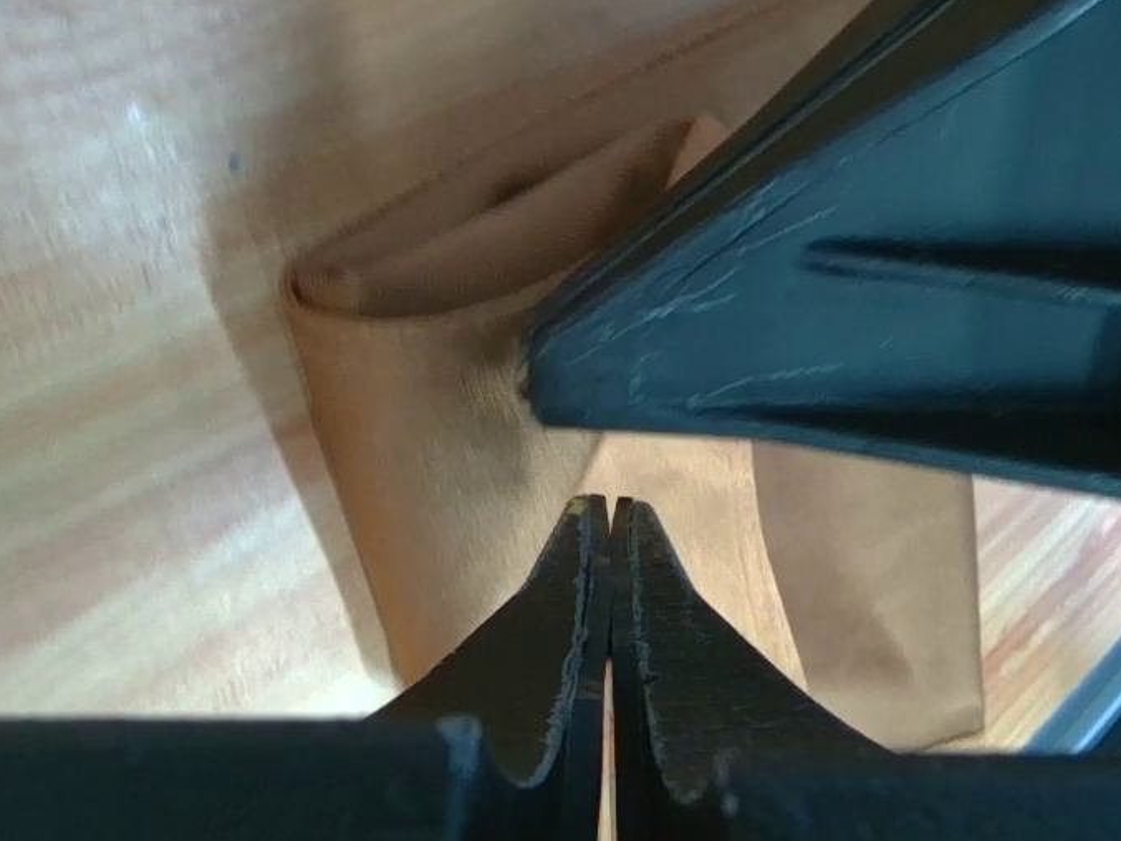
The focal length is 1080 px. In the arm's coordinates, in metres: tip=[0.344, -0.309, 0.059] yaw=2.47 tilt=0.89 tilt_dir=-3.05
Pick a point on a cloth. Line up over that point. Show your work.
Cloth: pixel (413, 293)
Where the gripper would land: (514, 478)
Error right in the picture ≈ -0.010 m
Error up in the picture ≈ 0.028 m
Picture right, in the arm's axes = (cos(yaw), sin(yaw)) = (cos(2.47), sin(2.47)) = (-0.783, 0.622)
Picture up, in the arm's axes = (-sin(yaw), cos(yaw)) = (-0.622, -0.783)
Move = error right × picture right + error up × picture up = -0.010 × (-0.783, 0.622) + 0.028 × (-0.622, -0.783) = (-0.010, -0.028) m
Target = tip + move = (0.344, -0.309) + (-0.010, -0.028) = (0.334, -0.337) m
Distance to move = √((-0.010)² + (-0.028)²) = 0.030 m
Lined up before the move (within 0.02 m)? 0.030 ≥ 0.02, so no
